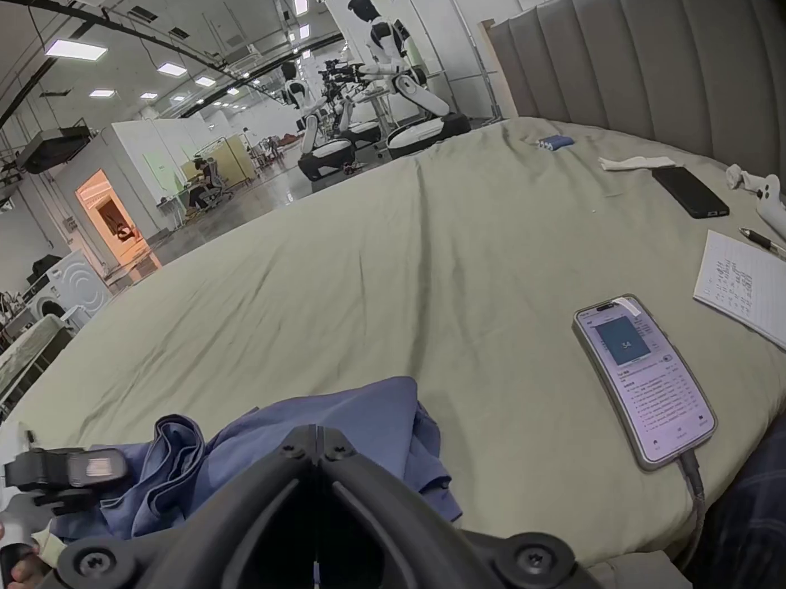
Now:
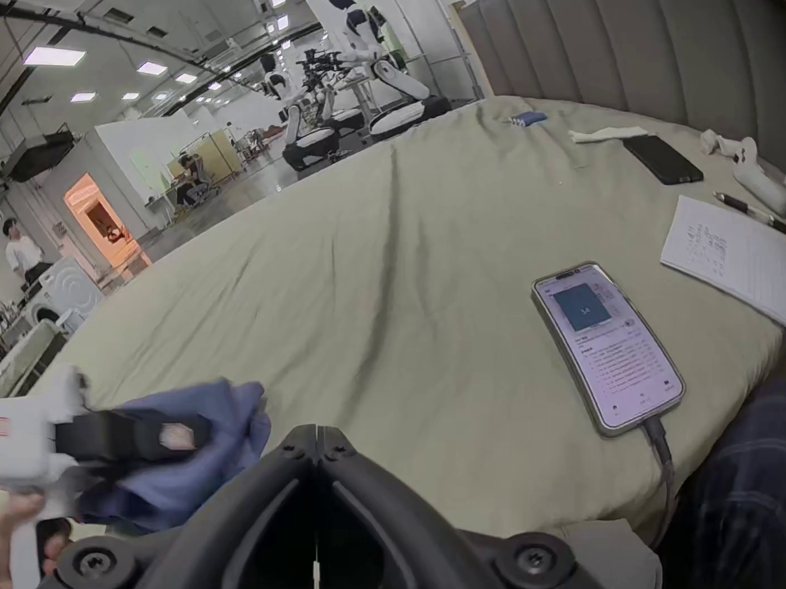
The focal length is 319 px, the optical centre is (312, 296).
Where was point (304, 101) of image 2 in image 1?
[322, 111]
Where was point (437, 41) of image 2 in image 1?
[458, 59]
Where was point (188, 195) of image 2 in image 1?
[201, 198]
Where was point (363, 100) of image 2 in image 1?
[381, 113]
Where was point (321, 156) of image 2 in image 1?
[336, 167]
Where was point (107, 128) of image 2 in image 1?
[124, 126]
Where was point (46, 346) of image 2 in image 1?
[50, 340]
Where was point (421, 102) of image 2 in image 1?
[440, 119]
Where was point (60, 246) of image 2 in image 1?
[70, 240]
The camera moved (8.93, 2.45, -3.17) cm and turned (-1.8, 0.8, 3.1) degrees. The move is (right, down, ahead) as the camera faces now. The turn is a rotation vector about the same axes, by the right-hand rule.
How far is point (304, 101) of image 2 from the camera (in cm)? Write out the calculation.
Same point in image 1: (322, 111)
Lens distortion: too large to triangulate
Estimated depth ≈ 365.6 cm
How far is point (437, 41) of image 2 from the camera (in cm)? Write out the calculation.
Same point in image 1: (458, 59)
Lens distortion: too large to triangulate
Estimated depth ≈ 266.4 cm
